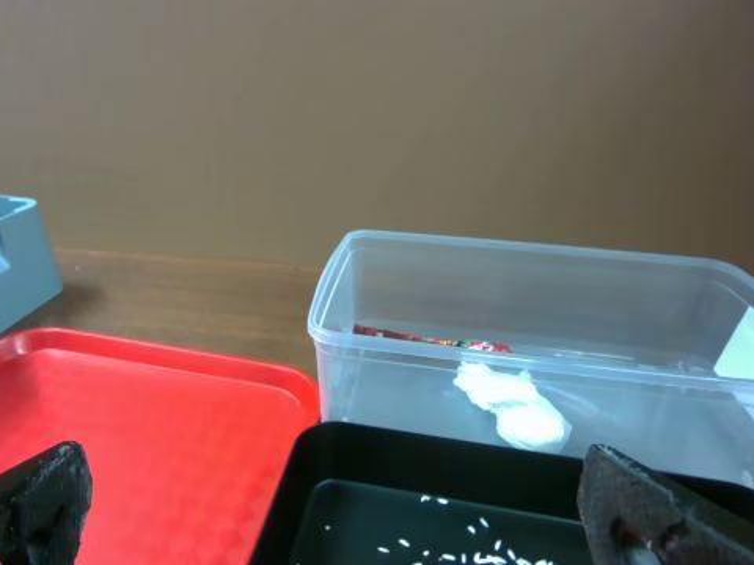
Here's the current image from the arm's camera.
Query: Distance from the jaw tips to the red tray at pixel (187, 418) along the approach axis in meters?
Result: 0.228 metres
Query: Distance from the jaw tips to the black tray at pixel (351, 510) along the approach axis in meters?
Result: 0.150 metres
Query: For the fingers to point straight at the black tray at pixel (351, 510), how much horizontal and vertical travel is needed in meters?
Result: right: 0.009 metres, down: 0.182 metres
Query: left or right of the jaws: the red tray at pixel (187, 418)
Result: left
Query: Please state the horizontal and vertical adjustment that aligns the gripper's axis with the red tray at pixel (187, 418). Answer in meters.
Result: left: 0.110 metres, down: 0.178 metres
